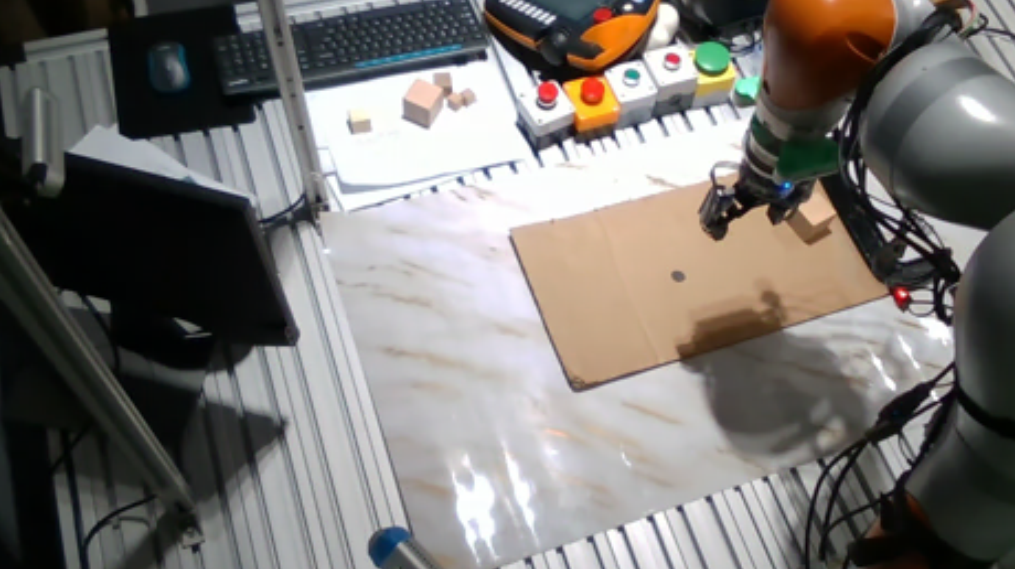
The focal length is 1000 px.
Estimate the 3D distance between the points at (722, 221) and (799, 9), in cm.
36.3
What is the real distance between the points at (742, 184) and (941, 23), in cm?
32.1
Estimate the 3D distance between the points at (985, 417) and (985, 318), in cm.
12.4
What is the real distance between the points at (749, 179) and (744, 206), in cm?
5.3
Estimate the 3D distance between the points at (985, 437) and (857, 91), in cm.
38.3
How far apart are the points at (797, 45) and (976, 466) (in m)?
0.432
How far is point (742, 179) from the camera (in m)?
1.225
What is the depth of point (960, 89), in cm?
83.4
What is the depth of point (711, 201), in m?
1.253
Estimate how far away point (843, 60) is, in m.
0.972
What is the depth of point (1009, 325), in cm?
72.0
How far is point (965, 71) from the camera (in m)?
0.848
